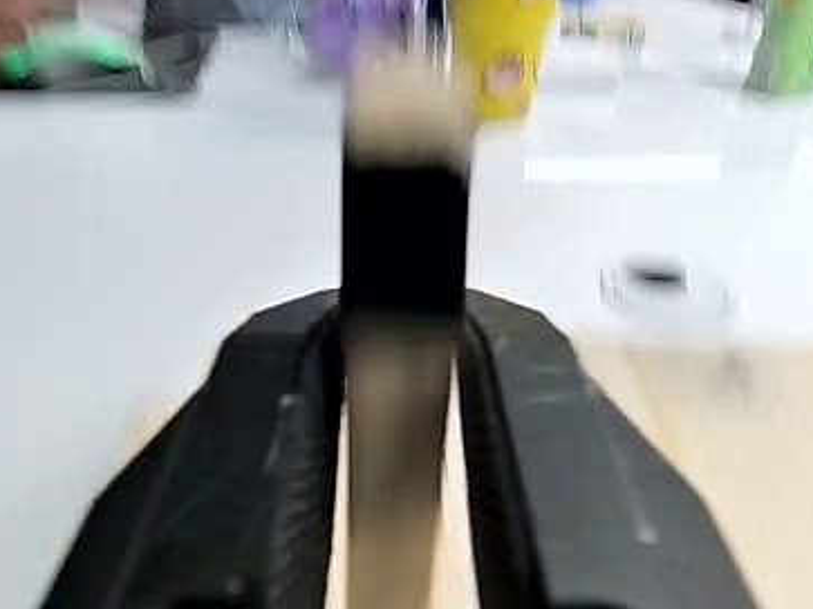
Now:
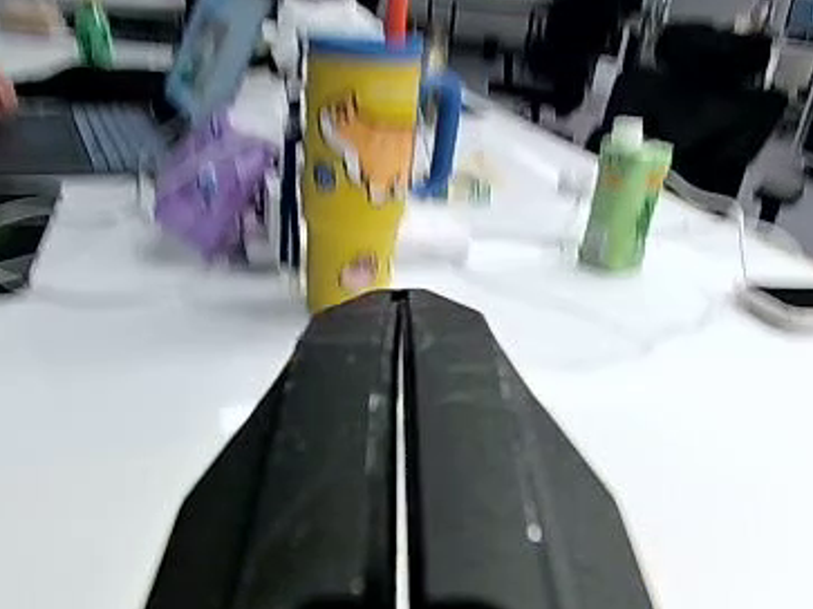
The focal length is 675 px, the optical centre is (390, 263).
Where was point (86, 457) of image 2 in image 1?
[251, 190]
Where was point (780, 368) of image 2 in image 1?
out of view
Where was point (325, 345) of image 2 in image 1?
on the gripper
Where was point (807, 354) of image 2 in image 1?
out of view
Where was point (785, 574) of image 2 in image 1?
out of view
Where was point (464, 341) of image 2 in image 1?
on the gripper
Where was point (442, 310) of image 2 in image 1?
on the gripper
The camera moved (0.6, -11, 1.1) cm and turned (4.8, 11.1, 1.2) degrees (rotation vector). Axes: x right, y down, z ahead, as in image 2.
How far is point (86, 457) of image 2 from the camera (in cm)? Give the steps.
Same point in image 1: (251, 190)
Lens distortion: small
Without the rotation = (251, 190) rotated by (-4.8, -11.1, -1.2) degrees = (107, 249)
Shift in y = 249 - 457 = -208 px
Pixels from centre = 249 - 263 = -14 px
Depth = (focal length * move down - pixels from centre * move ahead) / shift = (675 * (-11) - (-14) * 1.1) / (-208) = (-7425 - (-15.4)) / (-208) = -7409.6 / (-208) = 35.6 cm
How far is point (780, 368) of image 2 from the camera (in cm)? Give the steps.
Same point in image 1: out of view, so can't triangulate
Estimated depth ≈ 53.1 cm
